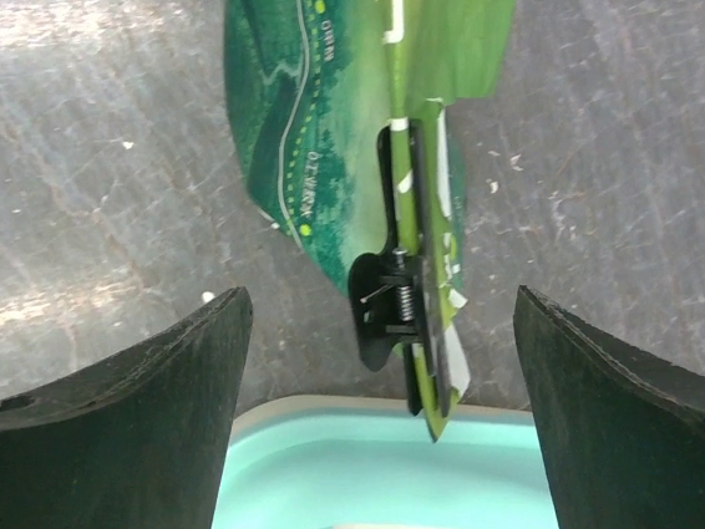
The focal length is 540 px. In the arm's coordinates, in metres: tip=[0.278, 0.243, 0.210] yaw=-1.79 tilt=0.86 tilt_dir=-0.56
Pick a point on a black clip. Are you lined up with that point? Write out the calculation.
Black clip: pixel (401, 299)
Spot straight below the gripper: (375, 297)
Error right in the image ≈ 0.007 m
Error up in the image ≈ -0.001 m
Image right, in the arm's axes = (cos(yaw), sin(yaw)) = (cos(-1.79), sin(-1.79)) = (-0.217, -0.976)
Image up, in the arm's axes = (-sin(yaw), cos(yaw)) = (0.976, -0.217)
Move = error right × image right + error up × image up = 0.007 × (-0.217, -0.976) + (-0.001) × (0.976, -0.217) = (-0.002, -0.007) m
Target = tip + move = (0.278, 0.243) + (-0.002, -0.007) = (0.276, 0.236) m
Length of the move = √((-0.002)² + (-0.007)²) = 0.007 m
Lined up (within 0.02 m)? 0.007 < 0.02, so yes
